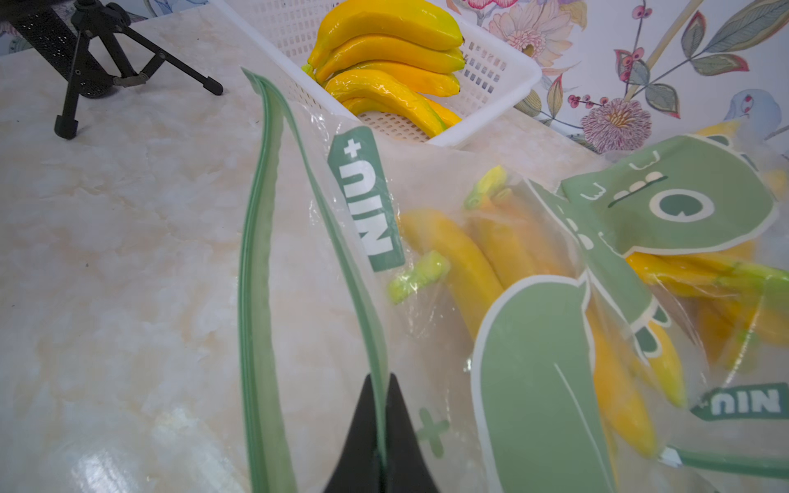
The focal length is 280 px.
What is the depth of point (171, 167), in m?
0.313
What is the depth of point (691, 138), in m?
0.304
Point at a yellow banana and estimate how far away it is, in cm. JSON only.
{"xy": [414, 21], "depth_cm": 30.7}
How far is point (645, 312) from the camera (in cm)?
18.7
